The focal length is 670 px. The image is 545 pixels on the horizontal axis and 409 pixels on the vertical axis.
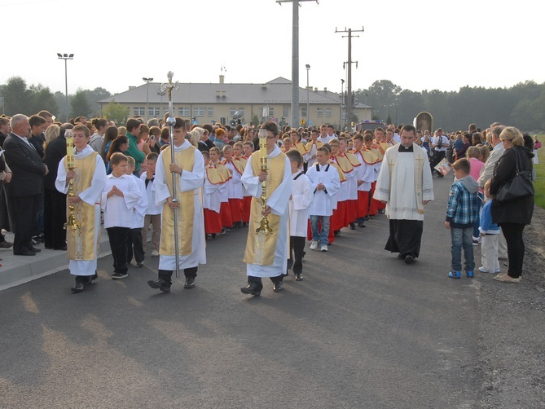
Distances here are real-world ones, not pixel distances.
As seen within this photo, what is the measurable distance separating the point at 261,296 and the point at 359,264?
247 cm

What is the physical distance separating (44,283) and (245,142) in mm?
6749

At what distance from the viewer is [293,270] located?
9.27 meters

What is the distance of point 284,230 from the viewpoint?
8.57 meters

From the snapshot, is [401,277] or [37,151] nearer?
[401,277]

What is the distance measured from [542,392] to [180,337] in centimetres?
326

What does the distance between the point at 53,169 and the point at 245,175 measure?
12.8ft

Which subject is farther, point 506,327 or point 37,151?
point 37,151

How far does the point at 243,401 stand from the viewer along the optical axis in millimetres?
4951

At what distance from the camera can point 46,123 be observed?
11.6m

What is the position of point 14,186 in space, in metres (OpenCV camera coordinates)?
(-3.80, -0.27, 9.91)

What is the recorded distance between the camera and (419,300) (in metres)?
7.98

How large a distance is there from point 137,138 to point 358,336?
6959 millimetres

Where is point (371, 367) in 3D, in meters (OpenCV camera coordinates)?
(0.83, 1.38, 5.64)

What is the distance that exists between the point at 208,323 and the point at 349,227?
8062 mm

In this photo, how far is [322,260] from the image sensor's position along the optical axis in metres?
10.6

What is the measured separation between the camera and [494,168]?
9.12m

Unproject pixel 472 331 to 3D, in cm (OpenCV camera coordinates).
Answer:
(201, 127, 673)

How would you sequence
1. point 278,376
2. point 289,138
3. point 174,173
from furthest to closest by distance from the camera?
point 289,138, point 174,173, point 278,376

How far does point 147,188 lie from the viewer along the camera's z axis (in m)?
10.9

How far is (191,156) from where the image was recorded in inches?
344

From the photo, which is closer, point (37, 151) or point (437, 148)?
point (37, 151)

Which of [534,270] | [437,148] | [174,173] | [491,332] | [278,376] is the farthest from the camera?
[437,148]
